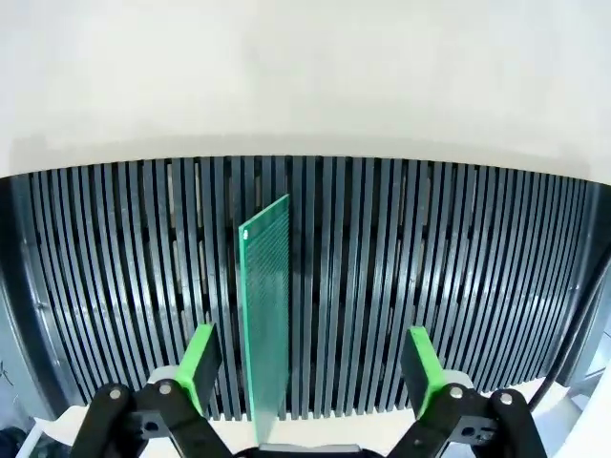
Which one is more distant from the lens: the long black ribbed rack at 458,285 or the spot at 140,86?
the long black ribbed rack at 458,285
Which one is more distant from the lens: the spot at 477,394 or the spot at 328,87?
the spot at 328,87
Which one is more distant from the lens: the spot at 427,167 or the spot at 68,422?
the spot at 68,422
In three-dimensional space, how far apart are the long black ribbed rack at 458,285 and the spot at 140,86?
233 millimeters
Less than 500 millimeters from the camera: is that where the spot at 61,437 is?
yes
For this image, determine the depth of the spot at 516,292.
212 millimeters
